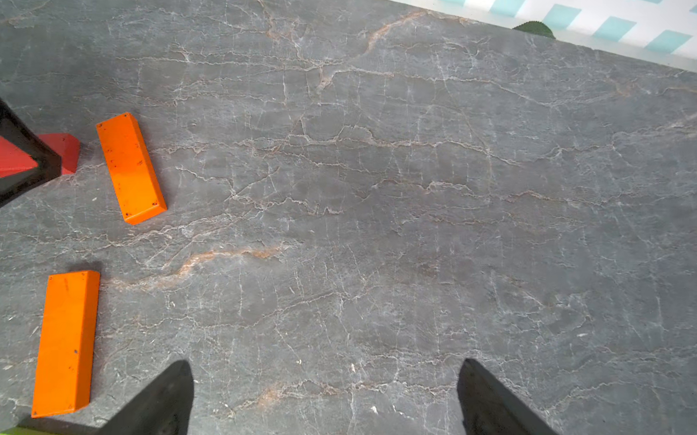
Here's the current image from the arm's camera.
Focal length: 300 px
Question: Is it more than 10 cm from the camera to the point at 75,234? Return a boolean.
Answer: true

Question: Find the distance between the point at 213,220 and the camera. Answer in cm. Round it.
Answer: 25 cm

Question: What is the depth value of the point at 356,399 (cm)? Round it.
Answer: 22 cm

